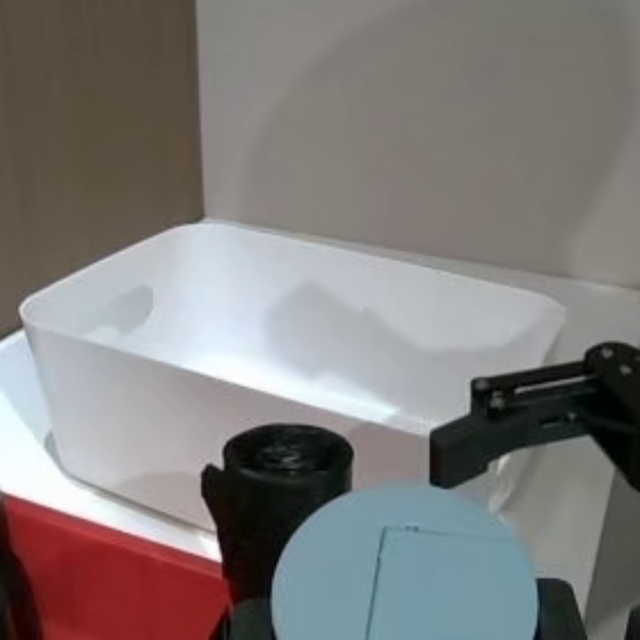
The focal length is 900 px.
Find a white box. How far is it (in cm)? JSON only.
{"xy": [209, 332], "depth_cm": 69.6}
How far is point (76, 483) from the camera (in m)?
0.574
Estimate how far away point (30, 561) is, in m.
0.446
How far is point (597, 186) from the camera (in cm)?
86.4
